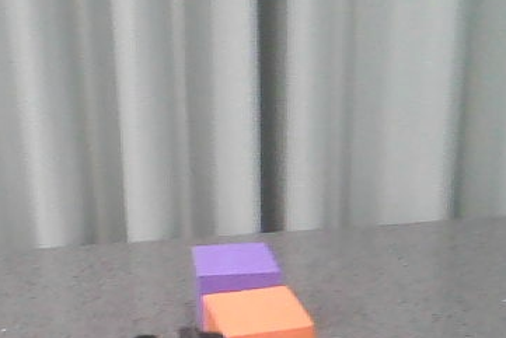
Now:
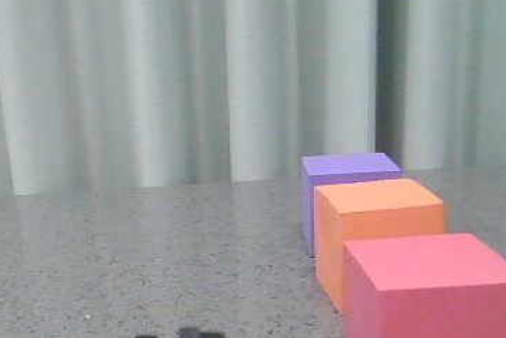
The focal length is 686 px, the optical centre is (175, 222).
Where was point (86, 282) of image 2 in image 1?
out of view
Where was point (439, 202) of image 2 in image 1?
[310, 321]
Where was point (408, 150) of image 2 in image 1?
[289, 211]
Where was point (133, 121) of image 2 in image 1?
[30, 184]
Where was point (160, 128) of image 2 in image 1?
[57, 192]
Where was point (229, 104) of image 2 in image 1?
[124, 169]
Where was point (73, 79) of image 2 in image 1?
out of view
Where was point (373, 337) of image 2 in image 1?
out of view
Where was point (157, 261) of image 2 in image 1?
out of view
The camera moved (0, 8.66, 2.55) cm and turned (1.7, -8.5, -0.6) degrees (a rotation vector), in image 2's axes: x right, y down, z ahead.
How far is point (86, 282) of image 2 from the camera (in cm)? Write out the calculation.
In image 1: out of view, so can't triangulate
Depth ≈ 47.1 cm
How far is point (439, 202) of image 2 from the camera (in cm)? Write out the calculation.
In image 1: (310, 321)
Lens distortion: small
With the camera's turn undone = (310, 321) rotated by (-1.7, 8.5, 0.6) degrees = (419, 349)
Shift in y = 349 - 202 = 147 px
Pixels from centre = 349 - 222 = 127 px
Depth = (focal length · move down - pixels from centre · move ahead) / shift = (686 · 8.66 - 127 · 2.55) / 147 = (5940.76 - 323.85) / 147 = 5616.91 / 147 = 38.2 cm
